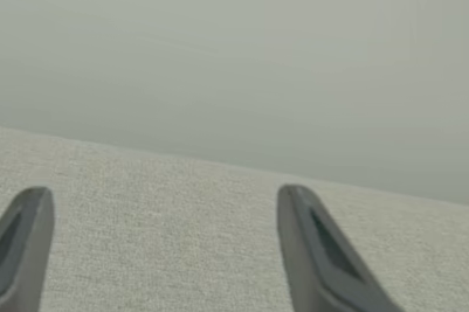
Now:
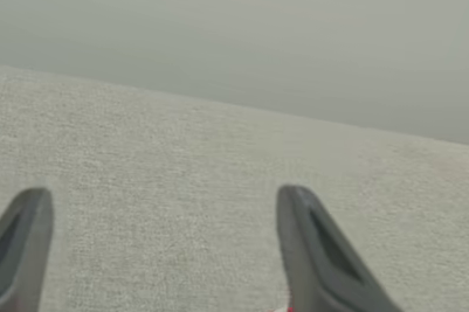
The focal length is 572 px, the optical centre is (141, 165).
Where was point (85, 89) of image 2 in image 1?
[209, 170]
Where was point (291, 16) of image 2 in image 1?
[390, 101]
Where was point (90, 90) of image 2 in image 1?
[214, 172]
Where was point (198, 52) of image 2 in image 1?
[300, 133]
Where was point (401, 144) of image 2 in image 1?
out of view
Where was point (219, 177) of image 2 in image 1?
hidden
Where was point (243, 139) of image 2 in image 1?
[355, 216]
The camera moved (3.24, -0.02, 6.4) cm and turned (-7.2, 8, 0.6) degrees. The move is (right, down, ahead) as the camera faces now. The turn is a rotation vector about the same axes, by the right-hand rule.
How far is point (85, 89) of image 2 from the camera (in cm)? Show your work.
Same point in image 1: (209, 170)
Lens distortion: small
With the camera's turn undone = (209, 170) rotated by (7.2, -8, -0.6) degrees = (129, 98)
Disparity in x = 129 - 85 = 44 px
Pixels from centre = 129 - 141 = -12 px
Depth = (focal length · move right - pixels from centre · move ahead) / disparity = (572 · 3.24 - (-12) · 6.4) / 44 = (1853.28 - (-76.8)) / 44 = 1930.08 / 44 = 43.9 cm
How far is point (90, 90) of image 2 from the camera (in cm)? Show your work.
Same point in image 1: (214, 172)
Lens distortion: small
With the camera's turn undone = (214, 172) rotated by (7.2, -8, -0.6) degrees = (134, 100)
Disparity in x = 134 - 90 = 44 px
Pixels from centre = 134 - 141 = -7 px
Depth = (focal length · move right - pixels from centre · move ahead) / disparity = (572 · 3.24 - (-7) · 6.4) / 44 = (1853.28 - (-44.8)) / 44 = 1898.08 / 44 = 43.1 cm
